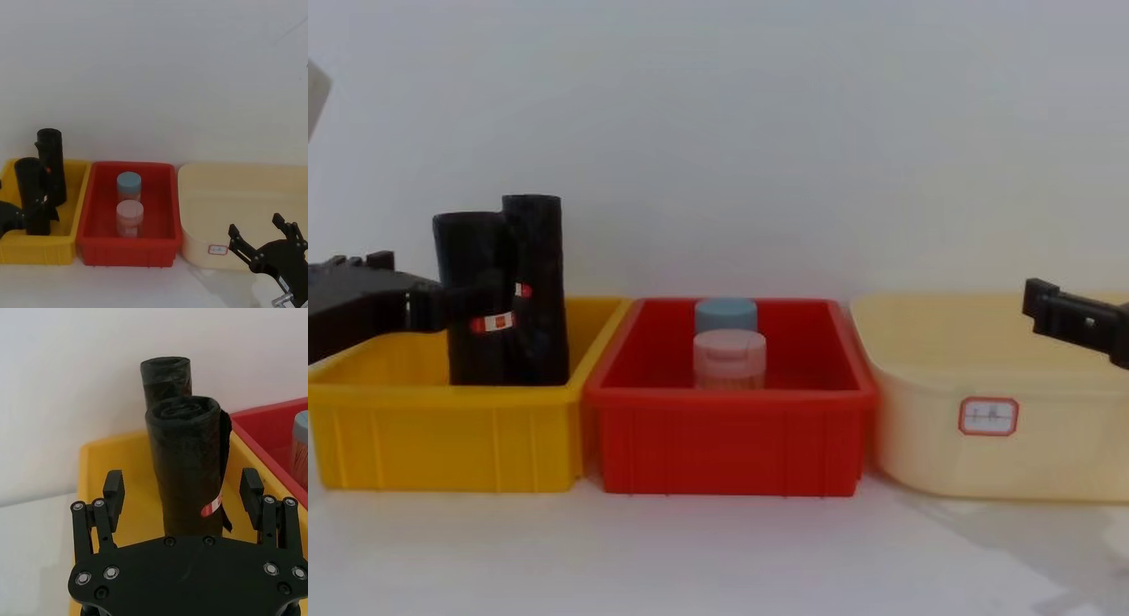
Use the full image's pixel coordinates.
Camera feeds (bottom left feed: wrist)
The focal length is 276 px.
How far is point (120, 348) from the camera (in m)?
0.303
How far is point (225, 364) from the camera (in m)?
0.344
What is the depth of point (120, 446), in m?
0.334
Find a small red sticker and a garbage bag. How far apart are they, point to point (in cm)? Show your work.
Small red sticker: at (211, 505), depth ≈ 18.9 cm
Garbage bag: at (184, 470), depth ≈ 16.6 cm
Difference across the image ≈ 3.3 cm
Depth difference = 18.9 − 16.6 = 2.3 cm
Distance = √(difference across the image² + depth difference²) = √(3.3² + 2.3²) = 4.0 cm
